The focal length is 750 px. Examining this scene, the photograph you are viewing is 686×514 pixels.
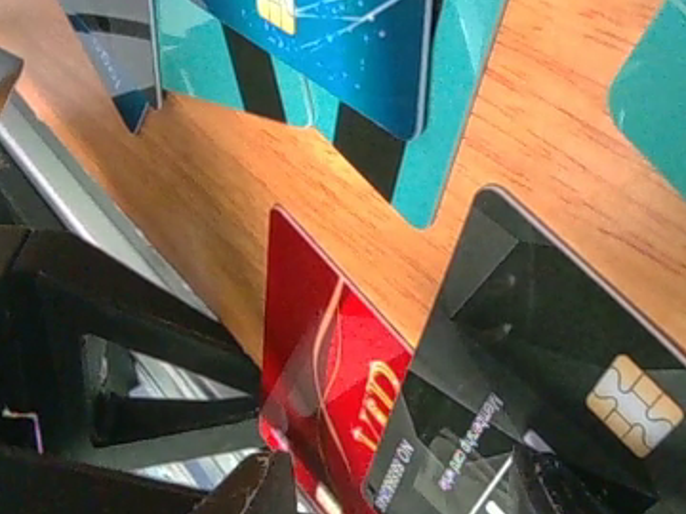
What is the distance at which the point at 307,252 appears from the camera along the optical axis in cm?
12.3

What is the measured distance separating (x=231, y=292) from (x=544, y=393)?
0.092 meters

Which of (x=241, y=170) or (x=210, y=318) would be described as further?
(x=210, y=318)

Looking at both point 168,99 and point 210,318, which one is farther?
point 210,318

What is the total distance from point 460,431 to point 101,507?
65 millimetres

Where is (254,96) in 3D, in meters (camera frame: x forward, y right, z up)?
(0.113, -0.013, 0.024)

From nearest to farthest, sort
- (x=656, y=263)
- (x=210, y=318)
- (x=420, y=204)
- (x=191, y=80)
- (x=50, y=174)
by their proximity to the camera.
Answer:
(x=656, y=263)
(x=420, y=204)
(x=191, y=80)
(x=210, y=318)
(x=50, y=174)

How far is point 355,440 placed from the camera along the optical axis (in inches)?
5.51

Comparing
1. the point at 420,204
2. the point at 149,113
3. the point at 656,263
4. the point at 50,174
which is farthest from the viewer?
the point at 50,174

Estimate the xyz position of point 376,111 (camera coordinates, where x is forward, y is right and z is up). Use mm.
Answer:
(88, 4, 17)

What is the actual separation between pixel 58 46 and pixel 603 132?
163mm

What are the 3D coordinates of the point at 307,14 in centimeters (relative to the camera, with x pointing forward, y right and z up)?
(9.1, -0.4, 3.0)

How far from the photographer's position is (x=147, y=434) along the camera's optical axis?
7.60 inches

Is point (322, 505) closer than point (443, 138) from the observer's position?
No

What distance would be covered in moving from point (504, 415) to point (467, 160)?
35 millimetres

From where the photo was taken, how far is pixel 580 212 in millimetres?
70

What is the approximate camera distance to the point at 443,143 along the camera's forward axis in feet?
0.269

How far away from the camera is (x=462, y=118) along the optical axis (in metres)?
0.078

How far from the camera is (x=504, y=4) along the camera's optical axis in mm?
66

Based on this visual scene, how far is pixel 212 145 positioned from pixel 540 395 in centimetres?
7.7

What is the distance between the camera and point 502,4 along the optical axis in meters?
0.066

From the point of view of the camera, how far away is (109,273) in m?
0.178

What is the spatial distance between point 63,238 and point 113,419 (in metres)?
0.051
